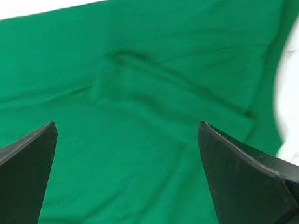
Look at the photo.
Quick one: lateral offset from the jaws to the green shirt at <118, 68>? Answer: 1.0 centimeters to the left
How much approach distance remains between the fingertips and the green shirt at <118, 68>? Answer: 13.8 centimeters
